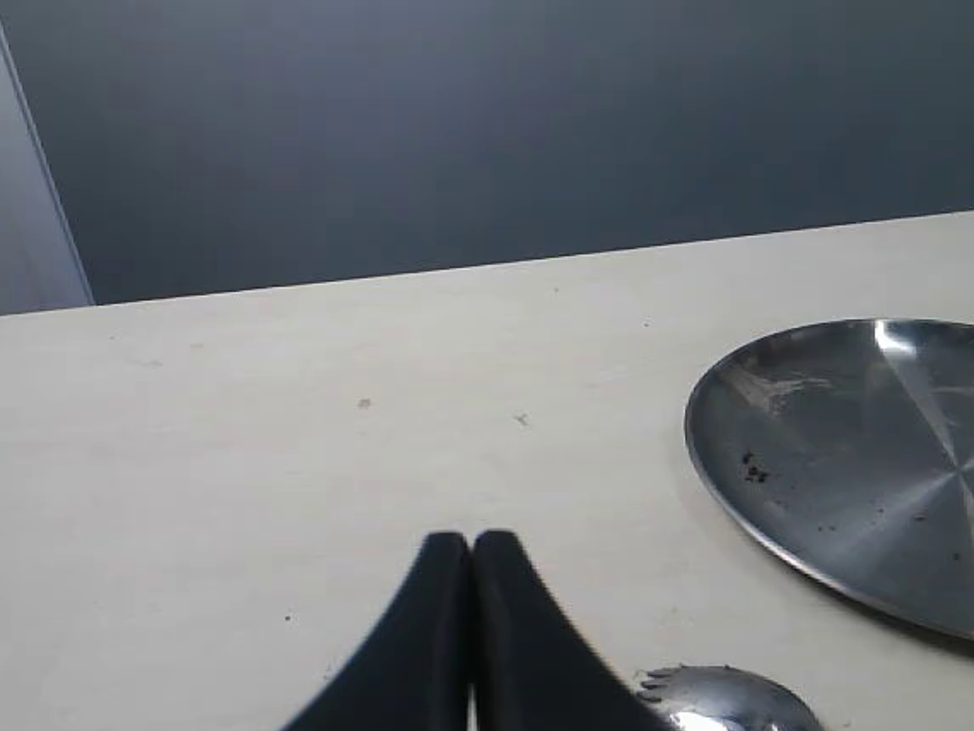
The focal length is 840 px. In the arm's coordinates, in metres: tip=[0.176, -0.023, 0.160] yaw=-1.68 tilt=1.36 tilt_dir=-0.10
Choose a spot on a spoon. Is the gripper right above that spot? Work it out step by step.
Spoon: at (742, 714)
Going straight down, the gripper lands: below the image
Offset right in the image: about 0.090 m
Offset up in the image: about 0.104 m
Image right, in the arm's axes = (cos(yaw), sin(yaw)) = (cos(-1.68), sin(-1.68)) = (-0.109, -0.994)
Image up, in the arm's axes = (-sin(yaw), cos(yaw)) = (0.994, -0.109)
Move = offset right * image right + offset up * image up = 0.090 * (-0.109, -0.994) + 0.104 * (0.994, -0.109) = (0.094, -0.101) m
New position = tip + move = (0.176, -0.023) + (0.094, -0.101) = (0.270, -0.124) m
Length of the move = sqrt(0.094^2 + (-0.101)^2) = 0.138 m
Lined up (within 0.02 m)? 0.138 >= 0.02, so no
